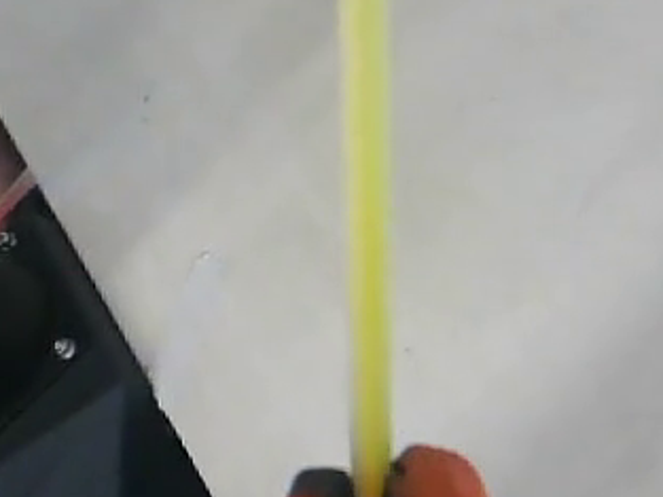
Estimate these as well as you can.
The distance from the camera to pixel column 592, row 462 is 343 mm.
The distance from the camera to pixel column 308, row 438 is 400 mm.
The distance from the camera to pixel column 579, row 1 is 416 mm.
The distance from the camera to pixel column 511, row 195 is 397 mm.
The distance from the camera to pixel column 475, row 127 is 417 mm.
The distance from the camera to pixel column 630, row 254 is 365 mm.
